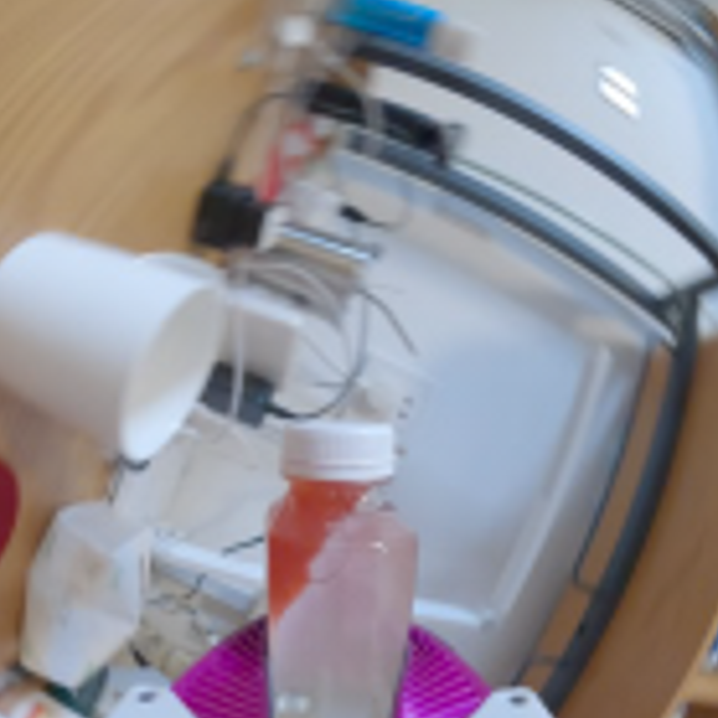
Which is the closer of the two, the white tabletop @ x=524, y=384 or the black frame bar @ x=612, y=167?
Answer: The black frame bar
Is the spot at pixel x=679, y=338 out past 90 centimetres from the camera?
Answer: No
Distance from camera to the spot at pixel x=539, y=224 minus distance to the spot at pixel x=64, y=395: what is it?
Answer: 38.3 centimetres
